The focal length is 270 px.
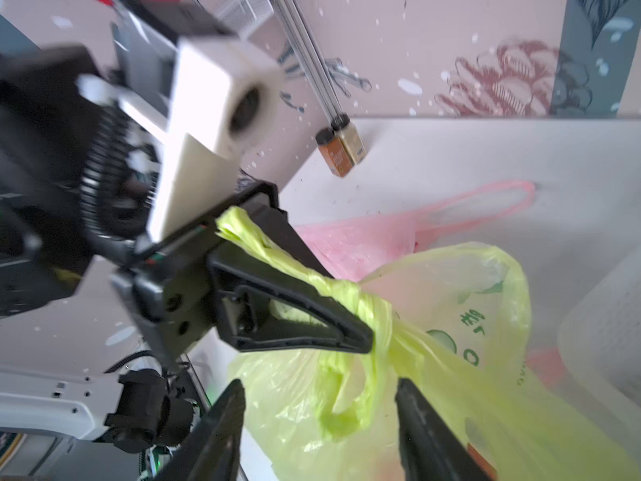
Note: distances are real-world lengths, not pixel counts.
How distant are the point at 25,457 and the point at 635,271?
3.367 feet

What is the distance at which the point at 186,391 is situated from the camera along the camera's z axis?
499 mm

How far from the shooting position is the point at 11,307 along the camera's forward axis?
17.2 centimetres

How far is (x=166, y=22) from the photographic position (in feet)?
0.283

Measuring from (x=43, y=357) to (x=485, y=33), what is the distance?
1.065 m

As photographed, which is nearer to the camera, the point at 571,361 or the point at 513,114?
the point at 571,361

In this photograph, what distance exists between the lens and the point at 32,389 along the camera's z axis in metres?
0.303

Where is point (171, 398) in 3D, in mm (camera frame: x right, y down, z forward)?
(-243, 239, 438)

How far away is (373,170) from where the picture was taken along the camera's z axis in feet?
2.015

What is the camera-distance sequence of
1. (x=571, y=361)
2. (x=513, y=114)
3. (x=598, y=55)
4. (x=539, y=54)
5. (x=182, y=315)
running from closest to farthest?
(x=182, y=315) → (x=571, y=361) → (x=598, y=55) → (x=539, y=54) → (x=513, y=114)

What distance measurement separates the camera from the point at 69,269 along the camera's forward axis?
0.555ft

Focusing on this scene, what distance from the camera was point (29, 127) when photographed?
126 millimetres

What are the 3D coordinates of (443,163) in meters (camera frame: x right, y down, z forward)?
(0.240, -0.139, 0.526)

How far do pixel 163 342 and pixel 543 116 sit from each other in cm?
67.8

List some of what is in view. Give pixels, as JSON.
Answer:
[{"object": "bag", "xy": [347, 400]}]

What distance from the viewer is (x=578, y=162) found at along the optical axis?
0.402 m

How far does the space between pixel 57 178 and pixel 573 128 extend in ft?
2.084

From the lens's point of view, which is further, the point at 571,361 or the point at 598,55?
the point at 598,55
